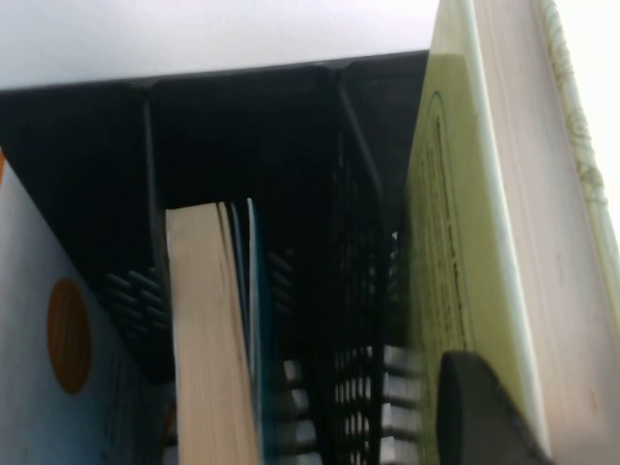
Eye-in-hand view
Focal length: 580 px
Query: From the camera, how far is the point at (x=491, y=344)? Measure in centimeters.
Result: 10.8
Query: What is the distance between the camera and the point at (x=113, y=116)? Measure in centimeters.
Result: 23.2
Query: how far away is the point at (x=586, y=273) from the camera in this shot
Measure in centimeters.
Result: 9.6
